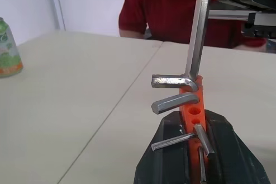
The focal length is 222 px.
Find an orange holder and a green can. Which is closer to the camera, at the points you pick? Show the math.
Orange holder: at (194, 115), depth ≈ 7.8 cm
Green can: at (3, 47), depth ≈ 42.0 cm
Compare the depths: 7.8 < 42.0
Closer to the camera: orange holder
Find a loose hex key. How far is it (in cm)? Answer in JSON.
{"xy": [199, 27], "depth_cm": 7.3}
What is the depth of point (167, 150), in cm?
6.6
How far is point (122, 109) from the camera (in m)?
0.377
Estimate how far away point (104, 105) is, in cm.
38.4
